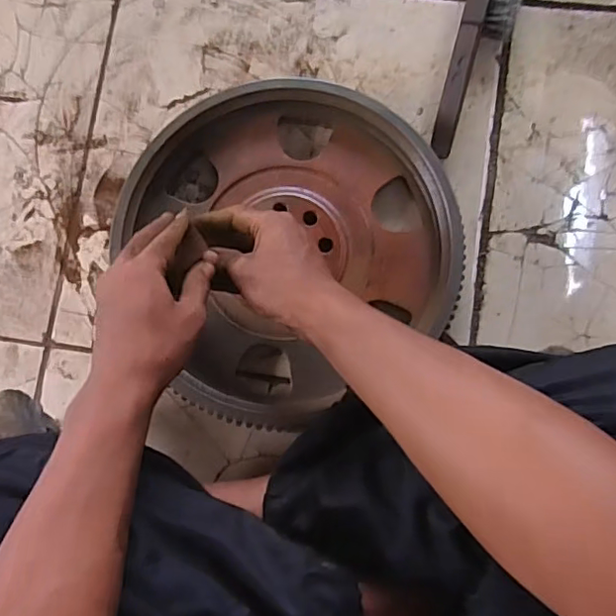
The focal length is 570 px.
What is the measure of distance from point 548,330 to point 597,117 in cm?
21.1

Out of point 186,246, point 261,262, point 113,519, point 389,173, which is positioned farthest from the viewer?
point 389,173

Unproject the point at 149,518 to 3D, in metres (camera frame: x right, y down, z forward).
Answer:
(-0.109, 0.144, 0.390)

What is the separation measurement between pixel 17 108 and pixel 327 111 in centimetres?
33.0

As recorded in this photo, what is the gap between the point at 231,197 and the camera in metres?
0.545

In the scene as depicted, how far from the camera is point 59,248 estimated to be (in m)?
0.569

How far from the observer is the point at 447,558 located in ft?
1.197

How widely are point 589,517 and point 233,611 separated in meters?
0.244

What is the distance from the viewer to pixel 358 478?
0.418 meters

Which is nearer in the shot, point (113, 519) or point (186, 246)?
point (113, 519)

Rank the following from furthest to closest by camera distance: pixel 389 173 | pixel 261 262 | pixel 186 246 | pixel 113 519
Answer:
pixel 389 173 > pixel 186 246 > pixel 261 262 > pixel 113 519

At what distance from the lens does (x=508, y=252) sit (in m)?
0.550

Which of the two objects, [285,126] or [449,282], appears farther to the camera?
[285,126]

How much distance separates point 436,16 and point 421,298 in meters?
0.287

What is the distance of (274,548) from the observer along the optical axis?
1.360 ft

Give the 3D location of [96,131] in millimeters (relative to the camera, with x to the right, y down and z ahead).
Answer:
(-220, -184, 579)

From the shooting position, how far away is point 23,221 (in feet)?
1.880

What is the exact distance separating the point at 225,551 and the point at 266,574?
3.3 centimetres

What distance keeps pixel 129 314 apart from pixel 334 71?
338 millimetres

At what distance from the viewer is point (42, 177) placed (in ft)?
1.893

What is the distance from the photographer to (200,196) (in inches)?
22.46

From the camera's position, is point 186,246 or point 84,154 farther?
point 84,154

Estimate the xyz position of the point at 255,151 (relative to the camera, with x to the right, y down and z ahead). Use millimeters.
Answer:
(-52, -154, 552)
